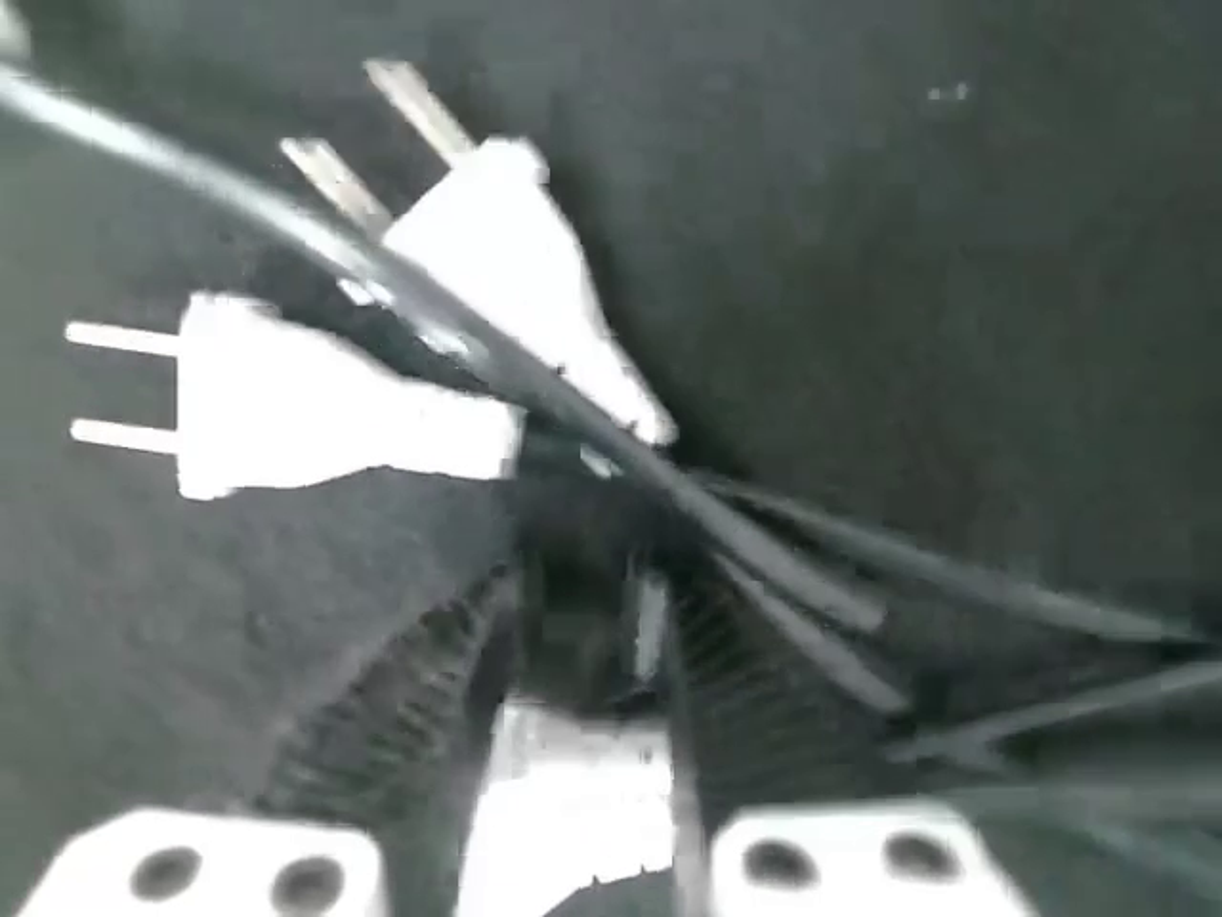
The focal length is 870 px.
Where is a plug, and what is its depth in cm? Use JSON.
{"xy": [287, 405], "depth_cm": 9.9}
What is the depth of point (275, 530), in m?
0.115
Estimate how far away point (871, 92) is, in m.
0.088
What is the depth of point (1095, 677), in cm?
11.0
